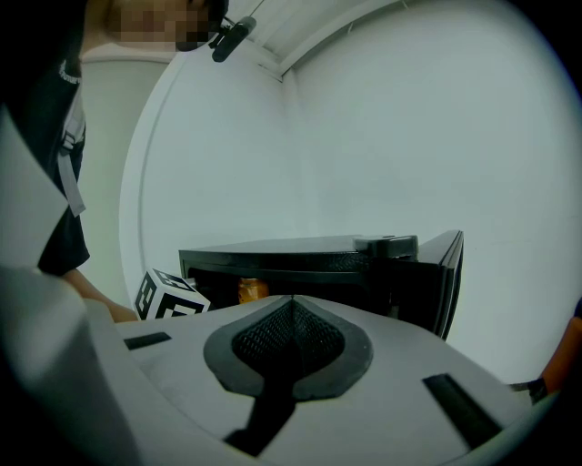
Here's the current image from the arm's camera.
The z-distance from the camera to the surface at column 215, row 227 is 65.6 centimetres.
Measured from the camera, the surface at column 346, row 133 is 75.8 centimetres away.
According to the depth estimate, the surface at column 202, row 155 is 61.1 centimetres from the camera.
